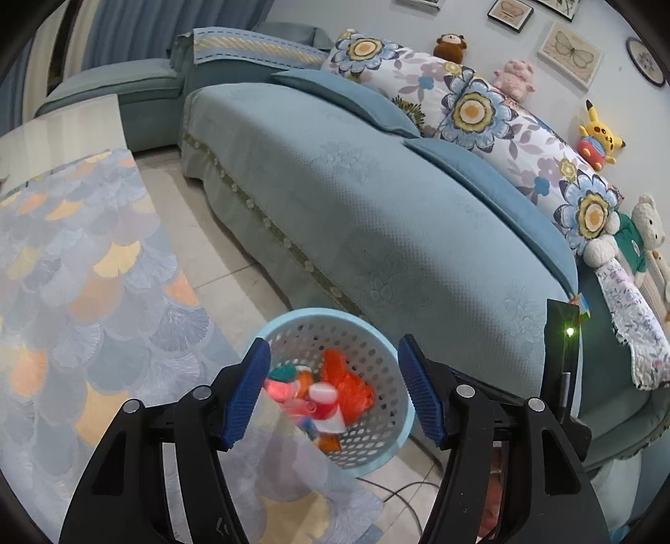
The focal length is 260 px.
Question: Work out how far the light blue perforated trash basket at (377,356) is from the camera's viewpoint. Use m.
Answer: About 0.438 metres.

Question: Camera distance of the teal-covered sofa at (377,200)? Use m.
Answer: It's 0.422 metres away.

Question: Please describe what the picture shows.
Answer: The picture shows an open black gripper with blue pads in front of a light blue perforated basket holding colourful items, placed between a patterned cloth-covered surface and a blue-green sofa with floral cushions and plush toys.

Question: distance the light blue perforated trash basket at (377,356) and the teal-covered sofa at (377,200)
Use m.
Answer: 0.271 metres or so.

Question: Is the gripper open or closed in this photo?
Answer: The gripper is open.

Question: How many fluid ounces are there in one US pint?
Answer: There are 16 US fluid ounces in one US pint.

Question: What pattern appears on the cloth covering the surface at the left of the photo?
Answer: Overlapping fan or scale shapes

